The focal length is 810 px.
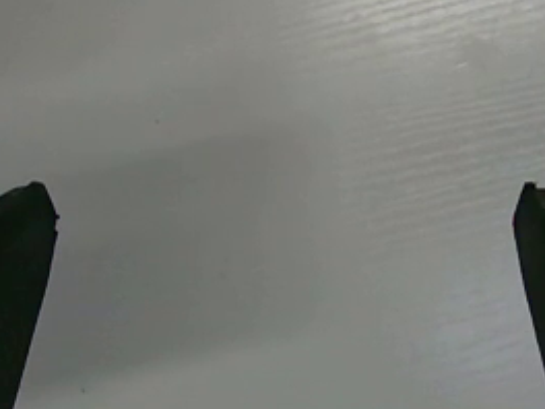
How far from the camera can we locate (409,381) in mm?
290

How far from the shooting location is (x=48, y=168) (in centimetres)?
26.3

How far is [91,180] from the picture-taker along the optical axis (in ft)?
0.868

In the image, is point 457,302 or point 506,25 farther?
point 457,302

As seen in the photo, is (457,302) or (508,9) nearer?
(508,9)

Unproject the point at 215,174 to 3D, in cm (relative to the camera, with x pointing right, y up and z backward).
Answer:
(-1.8, 1.0, -26.7)

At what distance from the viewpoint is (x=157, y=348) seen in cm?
27.9

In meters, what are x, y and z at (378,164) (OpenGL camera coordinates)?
(0.036, 0.014, -0.271)

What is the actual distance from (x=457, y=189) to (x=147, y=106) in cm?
10.7

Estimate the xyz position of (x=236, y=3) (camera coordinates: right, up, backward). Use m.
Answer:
(-0.012, 0.065, -0.255)

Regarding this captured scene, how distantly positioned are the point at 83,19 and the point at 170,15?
0.027 m

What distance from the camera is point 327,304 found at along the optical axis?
28.1cm

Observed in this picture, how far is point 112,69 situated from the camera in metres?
0.257

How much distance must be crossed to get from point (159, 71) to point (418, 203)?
0.097 m

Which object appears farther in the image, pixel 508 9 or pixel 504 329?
pixel 504 329

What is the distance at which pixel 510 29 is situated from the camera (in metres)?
0.264

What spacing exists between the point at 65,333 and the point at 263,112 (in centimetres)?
9.7

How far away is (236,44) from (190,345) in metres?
0.102

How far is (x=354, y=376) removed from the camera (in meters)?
0.287

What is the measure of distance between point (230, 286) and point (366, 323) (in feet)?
0.160

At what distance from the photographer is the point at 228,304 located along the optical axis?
0.278m
